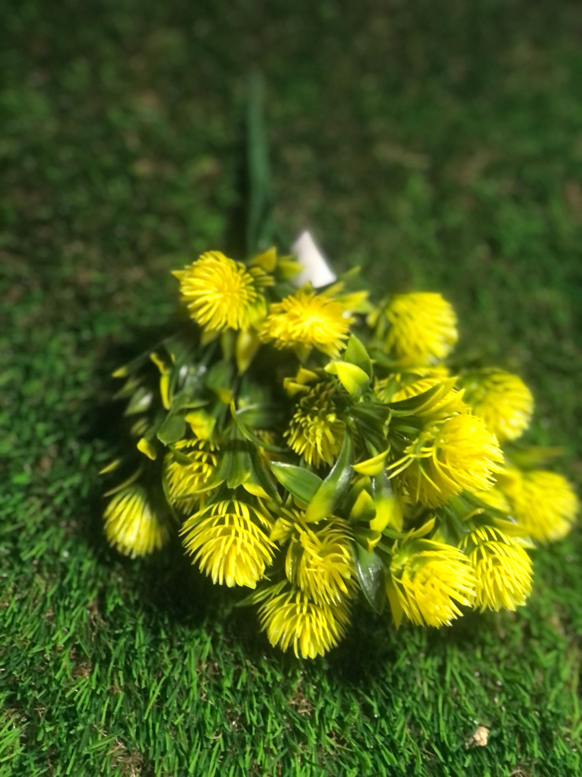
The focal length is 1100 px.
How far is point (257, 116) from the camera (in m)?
0.60
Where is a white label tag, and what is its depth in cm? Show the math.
Pixel: (311, 263)
Edges: (299, 234), (321, 285)
Apparent span = sqrt((321 - 299)^2 + (285 - 234)^2) = 56 px
Actual span ≈ 2.4 cm
Distance = focal length * actual span / apparent span = 1100 * 2.4 / 56 = 47.1 cm
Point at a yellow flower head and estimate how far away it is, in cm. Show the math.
Pixel: (452, 461)
Edges: (406, 489), (493, 435)
Apparent span = sqrt((493 - 406)^2 + (489 - 435)^2) = 102 px
Actual span ≈ 3.5 cm
Distance = focal length * actual span / apparent span = 1100 * 3.5 / 102 = 37.7 cm
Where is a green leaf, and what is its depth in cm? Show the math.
Pixel: (332, 485)
Edges: (315, 520), (351, 437)
Apparent span = sqrt((351 - 315)^2 + (520 - 437)^2) = 90 px
Actual span ≈ 3.1 cm
Distance = focal length * actual span / apparent span = 1100 * 3.1 / 90 = 37.9 cm
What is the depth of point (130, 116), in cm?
59.7
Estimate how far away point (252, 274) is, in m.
0.42
